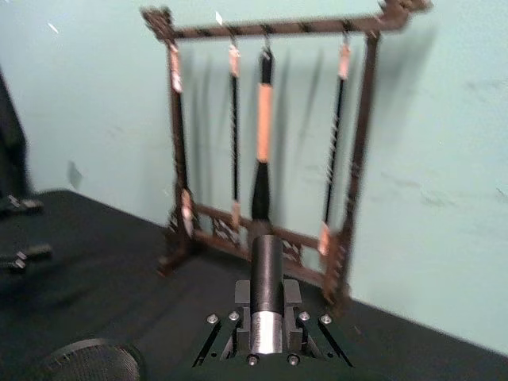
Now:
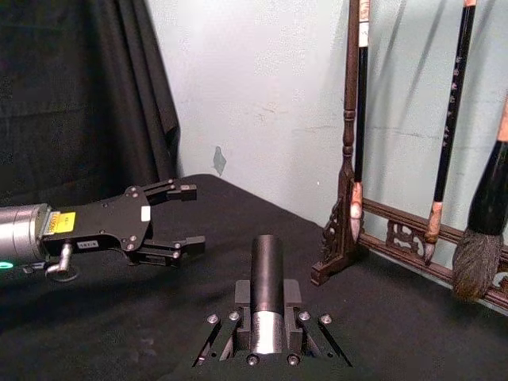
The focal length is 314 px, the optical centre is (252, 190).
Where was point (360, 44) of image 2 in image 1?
[175, 89]
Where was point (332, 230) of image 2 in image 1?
[173, 231]
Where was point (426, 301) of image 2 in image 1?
[242, 274]
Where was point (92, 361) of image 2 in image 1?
out of view
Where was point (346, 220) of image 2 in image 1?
[182, 221]
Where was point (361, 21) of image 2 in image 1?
[175, 73]
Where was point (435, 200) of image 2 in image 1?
[234, 200]
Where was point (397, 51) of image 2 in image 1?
[210, 93]
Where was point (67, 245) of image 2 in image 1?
out of view
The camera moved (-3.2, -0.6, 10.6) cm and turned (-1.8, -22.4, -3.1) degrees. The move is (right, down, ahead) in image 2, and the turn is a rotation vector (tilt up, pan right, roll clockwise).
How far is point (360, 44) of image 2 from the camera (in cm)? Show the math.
Same point in image 1: (175, 89)
Lens distortion: small
Corrected for the turn = (175, 89) rotated by (1.8, 22.4, 3.1) degrees = (305, 79)
Shift in x = 305 − 360 = -55 px
Pixels from centre = 305 − 252 = 53 px
Depth = (focal length × move right − pixels from centre × move ahead) ÷ shift = (314 × (-3.2) − 53 × 10.6) ÷ (-55) = (-1004.8 − 561.8) ÷ (-55) = -1566.6 ÷ (-55) = 28.5 cm
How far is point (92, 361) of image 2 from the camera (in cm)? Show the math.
Same point in image 1: out of view, so can't triangulate
Depth ≈ 31.2 cm
